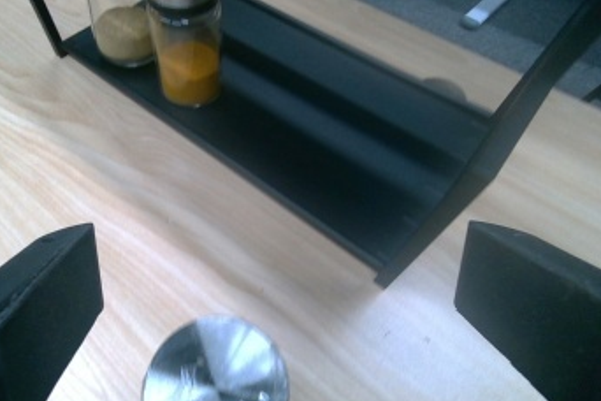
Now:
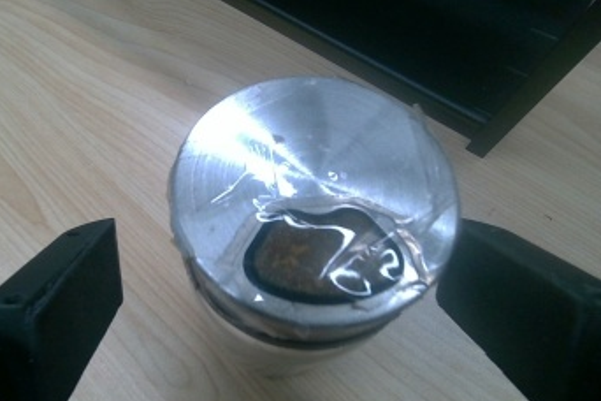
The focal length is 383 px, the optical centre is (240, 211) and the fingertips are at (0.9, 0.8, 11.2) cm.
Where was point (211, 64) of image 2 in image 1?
[188, 205]
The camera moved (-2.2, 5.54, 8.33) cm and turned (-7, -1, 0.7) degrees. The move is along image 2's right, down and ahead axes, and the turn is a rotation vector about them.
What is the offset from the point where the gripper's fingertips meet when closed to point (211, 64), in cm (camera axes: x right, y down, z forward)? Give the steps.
Same point in image 1: (188, 205)
Lens distortion: small
Without the rotation = (188, 205) rotated by (7, 1, -0.7) degrees = (194, 159)
Parallax in y = 159 - 64 = 95 px
Pixels from centre = 159 - 211 = -52 px
Depth = (focal length * move down - pixels from centre * move ahead) / parallax = (383 * 5.54 - (-52) * 8.33) / 95 = (2121.82 - (-433.16)) / 95 = 2554.98 / 95 = 26.9 cm
Right of the camera = (x - centre x) * depth / focal length = (211 - 240) * 26.9 / 383 = -2.0 cm
Down from the camera = (y - centre y) * depth / focal length = (64 - 211) * 26.9 / 383 = -10.3 cm
From the fingertips = (right, down, depth) - fingertips = (-2.0, -10.3, 26.9) - (0.9, 0.8, 11.2) = (-2.9, -11.1, 15.7) cm
If I closed now, would that point be between the fingertips? no
